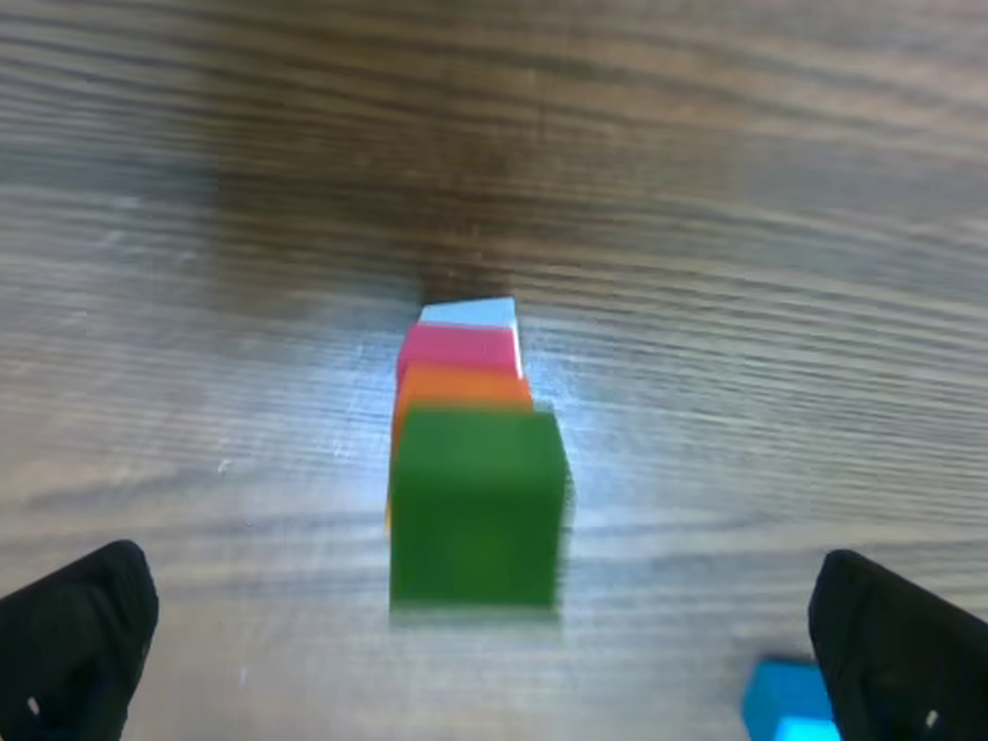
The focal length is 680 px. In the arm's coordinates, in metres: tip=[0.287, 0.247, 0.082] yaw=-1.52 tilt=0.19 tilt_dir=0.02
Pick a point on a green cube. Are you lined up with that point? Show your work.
Green cube: at (476, 511)
Where the gripper would land: (480, 584)
Offset right in the picture ≈ -0.001 m
Offset up in the picture ≈ 0.014 m
Picture right, in the arm's axes = (cos(yaw), sin(yaw)) = (cos(-1.52), sin(-1.52)) = (0.051, -0.999)
Picture up, in the arm's axes = (-sin(yaw), cos(yaw)) = (0.999, 0.051)
Move = offset right · picture right + offset up · picture up = -0.001 · (0.051, -0.999) + 0.014 · (0.999, 0.051) = (0.014, 0.002) m
New position = tip + move = (0.287, 0.247) + (0.014, 0.002) = (0.301, 0.249) m
Distance to move = √(0.014² + 0.002²) = 0.014 m
Lined up (within 0.02 m)? 0.014 < 0.02, so yes
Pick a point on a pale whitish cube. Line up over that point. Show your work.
Pale whitish cube: at (472, 315)
Where the gripper would land: (480, 584)
Offset right in the picture ≈ -0.003 m
Offset up in the picture ≈ 0.021 m
Picture right, in the arm's axes = (cos(yaw), sin(yaw)) = (cos(-1.52), sin(-1.52)) = (0.051, -0.999)
Picture up, in the arm's axes = (-sin(yaw), cos(yaw)) = (0.999, 0.051)
Move = offset right · picture right + offset up · picture up = -0.003 · (0.051, -0.999) + 0.021 · (0.999, 0.051) = (0.021, 0.004) m
New position = tip + move = (0.287, 0.247) + (0.021, 0.004) = (0.308, 0.251) m
Distance to move = √(0.021² + 0.004²) = 0.021 m
Lined up before the move (within 0.02 m)? 0.021 ≥ 0.02, so no
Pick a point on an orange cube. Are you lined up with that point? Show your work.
Orange cube: at (464, 385)
Where the gripper would land: (480, 584)
Offset right in the picture ≈ -0.004 m
Offset up in the picture ≈ 0.019 m
Picture right, in the arm's axes = (cos(yaw), sin(yaw)) = (cos(-1.52), sin(-1.52)) = (0.051, -0.999)
Picture up, in the arm's axes = (-sin(yaw), cos(yaw)) = (0.999, 0.051)
Move = offset right · picture right + offset up · picture up = -0.004 · (0.051, -0.999) + 0.019 · (0.999, 0.051) = (0.019, 0.005) m
New position = tip + move = (0.287, 0.247) + (0.019, 0.005) = (0.306, 0.252) m
Distance to move = √(0.019² + 0.005²) = 0.01965 m
Lined up (within 0.02 m)? 0.01965 < 0.02, so yes
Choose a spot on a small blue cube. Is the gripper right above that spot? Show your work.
Small blue cube: at (785, 698)
Where the gripper would land: (480, 584)
Offset right in the picture ≈ 0.101 m
Offset up in the picture ≈ -0.105 m
Picture right, in the arm's axes = (cos(yaw), sin(yaw)) = (cos(-1.52), sin(-1.52)) = (0.051, -0.999)
Picture up, in the arm's axes = (-sin(yaw), cos(yaw)) = (0.999, 0.051)
Move = offset right · picture right + offset up · picture up = 0.101 · (0.051, -0.999) + (-0.105) · (0.999, 0.051) = (-0.100, -0.106) m
New position = tip + move = (0.287, 0.247) + (-0.100, -0.106) = (0.187, 0.141) m
Distance to move = √((-0.100)² + (-0.106)²) = 0.146 m
Lined up (within 0.02 m)? 0.146 ≥ 0.02, so no
